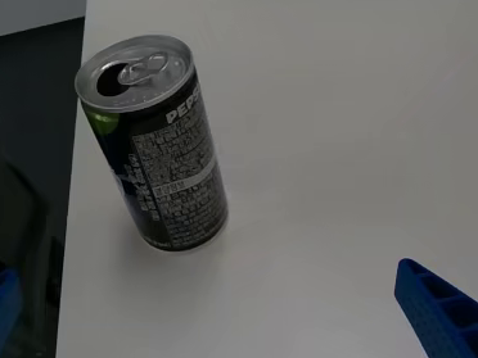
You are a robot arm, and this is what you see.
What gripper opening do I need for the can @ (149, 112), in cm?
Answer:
4.6 centimetres
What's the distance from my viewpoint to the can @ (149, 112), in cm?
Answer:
20.0 centimetres
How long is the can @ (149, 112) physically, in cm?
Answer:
10.8 centimetres
